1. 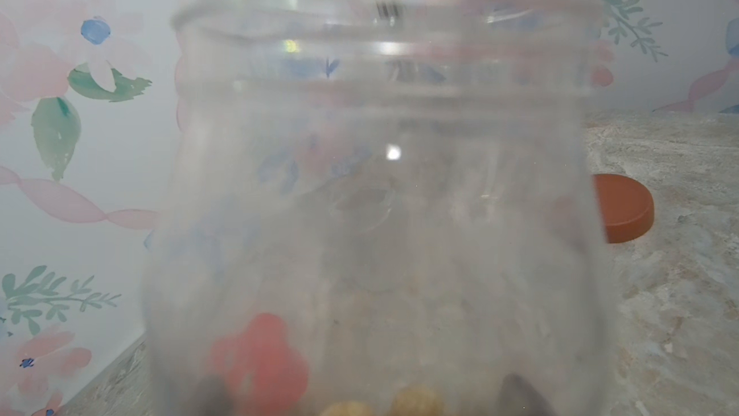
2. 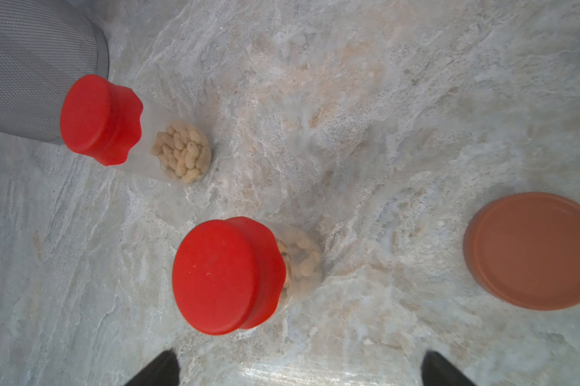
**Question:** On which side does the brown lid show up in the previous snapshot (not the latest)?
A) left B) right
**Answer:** B

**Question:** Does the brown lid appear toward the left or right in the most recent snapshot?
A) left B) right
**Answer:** B

